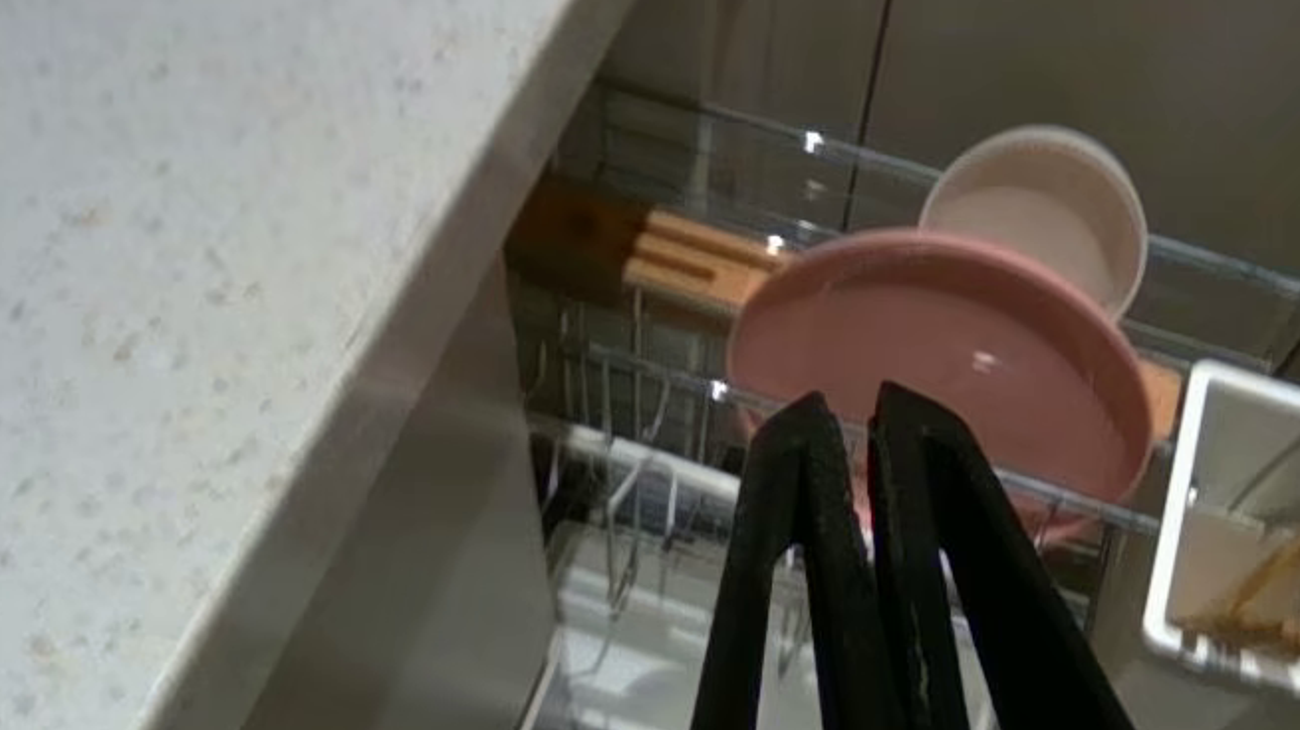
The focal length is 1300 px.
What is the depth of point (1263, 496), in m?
0.615
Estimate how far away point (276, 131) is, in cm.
26.2
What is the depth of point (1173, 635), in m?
0.563
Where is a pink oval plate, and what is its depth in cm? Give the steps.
Location: (911, 306)
Opposite edges: (762, 285), (1145, 401)
Apparent span = √((1145 - 762)² + (401 - 285)²) = 400 px
Physical span ≈ 17.9 cm
Distance from the camera = focal length × physical span / apparent span = 1300 × 17.9 / 400 = 58.2 cm
